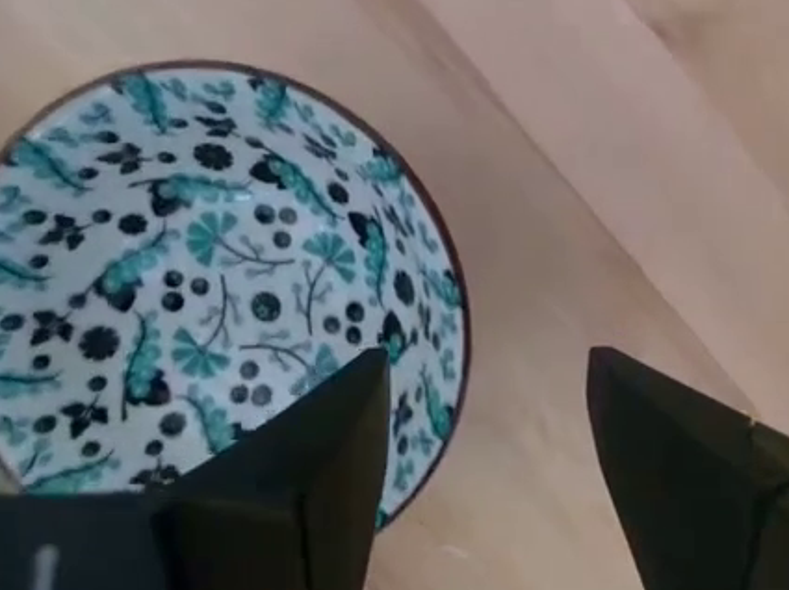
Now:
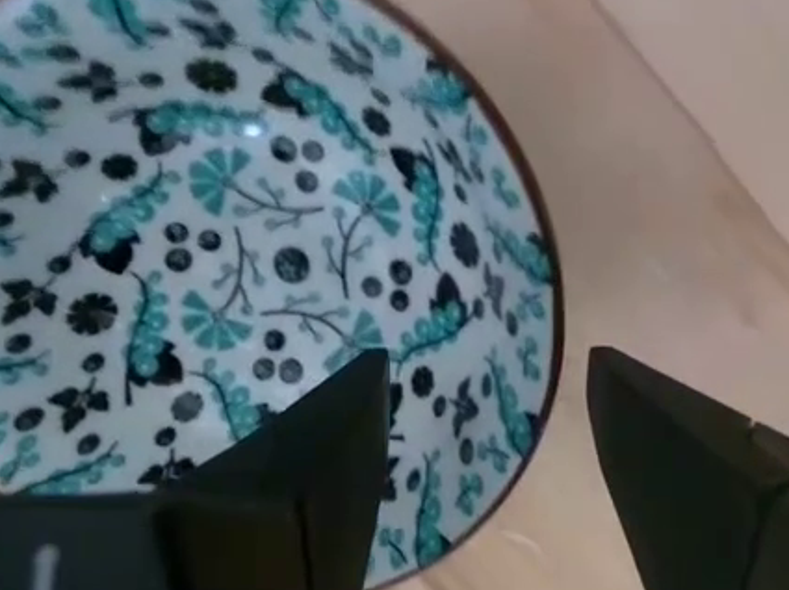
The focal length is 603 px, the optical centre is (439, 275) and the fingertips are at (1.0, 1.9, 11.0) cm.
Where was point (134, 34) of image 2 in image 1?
[161, 125]
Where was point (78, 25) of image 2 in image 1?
[122, 118]
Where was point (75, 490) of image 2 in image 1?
[78, 486]
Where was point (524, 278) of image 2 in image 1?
[443, 305]
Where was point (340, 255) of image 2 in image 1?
[306, 298]
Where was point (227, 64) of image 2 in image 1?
[226, 148]
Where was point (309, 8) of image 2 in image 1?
[291, 112]
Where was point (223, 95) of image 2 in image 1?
[220, 171]
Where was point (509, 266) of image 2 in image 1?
[434, 298]
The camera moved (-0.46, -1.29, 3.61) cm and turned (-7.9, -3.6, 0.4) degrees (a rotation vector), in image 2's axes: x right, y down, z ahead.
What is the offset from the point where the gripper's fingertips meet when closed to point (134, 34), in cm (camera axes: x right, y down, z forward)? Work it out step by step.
Match in image 1: (161, 125)
Lens distortion: small
Corrected for the turn = (161, 125) rotated by (7.9, 3.6, -0.4) degrees = (193, 40)
Disparity in x = 193 − 134 = 59 px
Pixels from centre = 193 − 439 = -246 px
Depth = (focal length × move right − pixels from centre × move ahead) / disparity = (603 × (-0.46) − (-246) × 3.61) / 59 = (-277.38 − (-888.06)) / 59 = 610.68 / 59 = 10.4 cm
Right of the camera = (x − centre x) × depth / focal length = (134 − 439) × 10.4 / 603 = -5.3 cm
Down from the camera = (y − centre y) × depth / focal length = (34 − 275) × 10.4 / 603 = -4.2 cm
Offset = (right, down, depth) − fingertips = (-5.3, -4.2, 10.4) − (1.0, 1.9, 11.0) = (-6.3, -6.1, -0.6) cm
Between the fingers? no
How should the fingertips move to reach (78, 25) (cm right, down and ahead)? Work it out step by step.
Match in image 1: (122, 118)
Lens distortion: small
Corrected for the turn = (122, 118) rotated by (7.9, 3.6, -0.4) degrees = (154, 34)
Disparity in x = 154 − 78 = 76 px
Pixels from centre = 154 − 439 = -285 px
Depth = (focal length × move right − pixels from centre × move ahead) / disparity = (603 × (-0.46) − (-285) × 3.61) / 76 = (-277.38 − (-1028.85)) / 76 = 751.47 / 76 = 9.9 cm
Right of the camera = (x − centre x) × depth / focal length = (78 − 439) × 9.9 / 603 = -5.9 cm
Down from the camera = (y − centre y) × depth / focal length = (25 − 275) × 9.9 / 603 = -4.1 cm
Offset = (right, down, depth) − fingertips = (-5.9, -4.1, 9.9) − (1.0, 1.9, 11.0) = (-6.9, -6.0, -1.1) cm
Between the fingers? no
